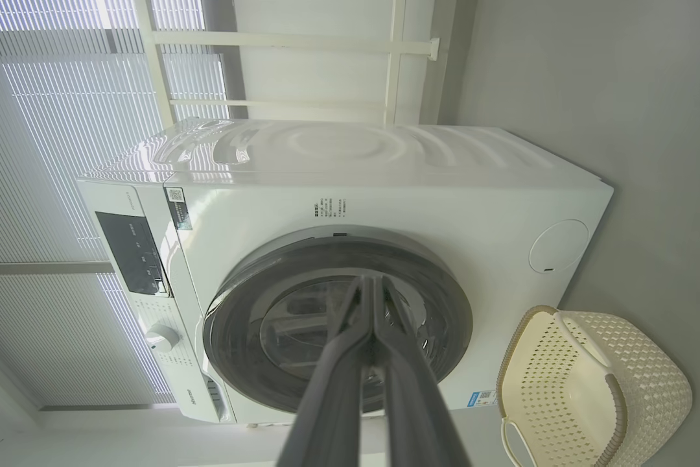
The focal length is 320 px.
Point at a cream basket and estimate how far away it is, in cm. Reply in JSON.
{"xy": [593, 388], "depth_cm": 58.0}
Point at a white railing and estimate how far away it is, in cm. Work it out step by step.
Pixel: (397, 47)
Opposite edges: (148, 63), (399, 63)
Span in pixels = 399 - 148 = 251 px
True span ≈ 89.3 cm
Distance = focal length × true span / span in pixels = 320 × 89.3 / 251 = 113.8 cm
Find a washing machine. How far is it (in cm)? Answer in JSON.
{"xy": [250, 209], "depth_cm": 46.3}
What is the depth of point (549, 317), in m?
0.53
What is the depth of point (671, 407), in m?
0.38
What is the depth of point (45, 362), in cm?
194.9
